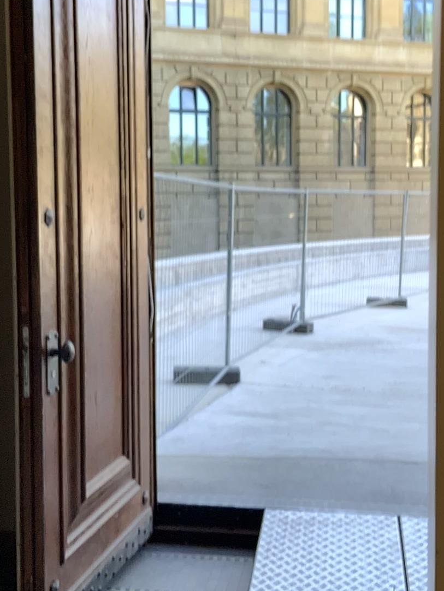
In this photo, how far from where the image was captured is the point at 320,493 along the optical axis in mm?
4352

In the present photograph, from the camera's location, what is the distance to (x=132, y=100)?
3.51 metres

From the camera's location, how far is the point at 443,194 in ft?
3.41

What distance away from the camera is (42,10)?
2.83 meters

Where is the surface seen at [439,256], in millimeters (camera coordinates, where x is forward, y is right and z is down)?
(1057, 260, -47)

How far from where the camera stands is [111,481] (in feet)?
11.6

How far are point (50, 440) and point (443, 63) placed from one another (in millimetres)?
2270

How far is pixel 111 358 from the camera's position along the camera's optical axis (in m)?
3.56

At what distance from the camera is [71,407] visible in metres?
3.24

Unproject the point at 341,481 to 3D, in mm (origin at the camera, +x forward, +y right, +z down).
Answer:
(4486, 600, 935)

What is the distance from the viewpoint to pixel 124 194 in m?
3.52

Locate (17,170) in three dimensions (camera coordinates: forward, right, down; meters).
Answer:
(2.88, -0.67, -0.41)

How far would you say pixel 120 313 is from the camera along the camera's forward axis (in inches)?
141
